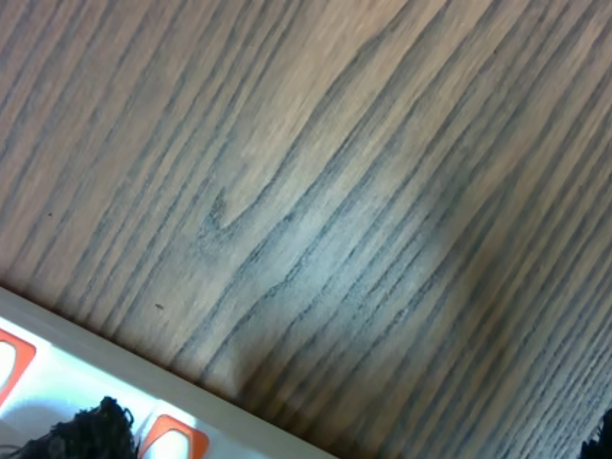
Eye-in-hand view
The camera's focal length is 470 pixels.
Q: In this picture, the white power strip at pixel <12, 367> is left of the gripper or right?
A: Should be left.
Q: Does the TCP fall short of the white power strip at pixel <12, 367> after 40 mm along its heading?
A: No.
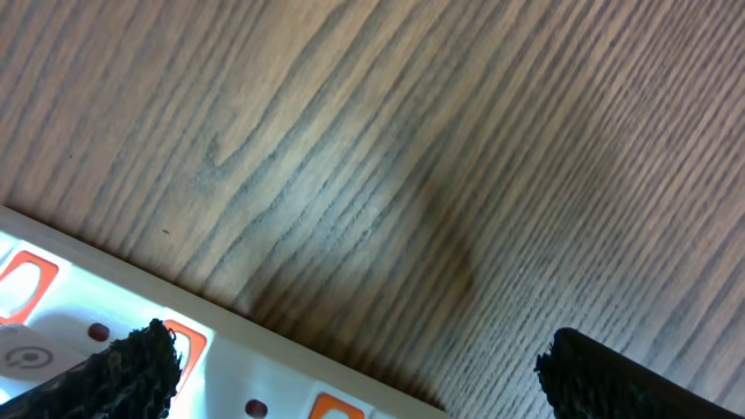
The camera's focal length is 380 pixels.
Q: In this picture, the white power strip at pixel <71, 289> is left of the gripper or right?
A: Should be left.
Q: Does the TCP fall short of the white power strip at pixel <71, 289> after 40 mm along its heading?
A: No.
